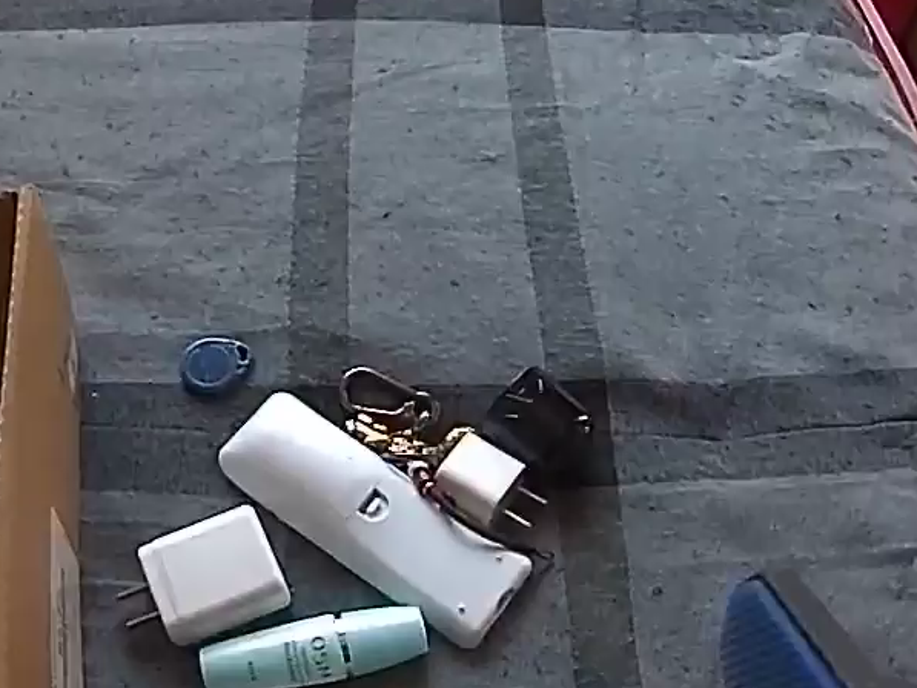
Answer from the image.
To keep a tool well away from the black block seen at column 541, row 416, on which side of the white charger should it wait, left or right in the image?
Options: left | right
left
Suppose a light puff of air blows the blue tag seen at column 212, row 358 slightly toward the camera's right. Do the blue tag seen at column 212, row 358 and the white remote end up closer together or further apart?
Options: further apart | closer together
closer together
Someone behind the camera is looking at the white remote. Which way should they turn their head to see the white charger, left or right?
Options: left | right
left
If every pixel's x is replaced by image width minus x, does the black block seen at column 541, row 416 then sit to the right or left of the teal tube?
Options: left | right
left
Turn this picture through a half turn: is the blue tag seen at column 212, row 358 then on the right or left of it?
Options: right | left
right
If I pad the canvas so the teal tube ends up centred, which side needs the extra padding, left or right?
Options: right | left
left
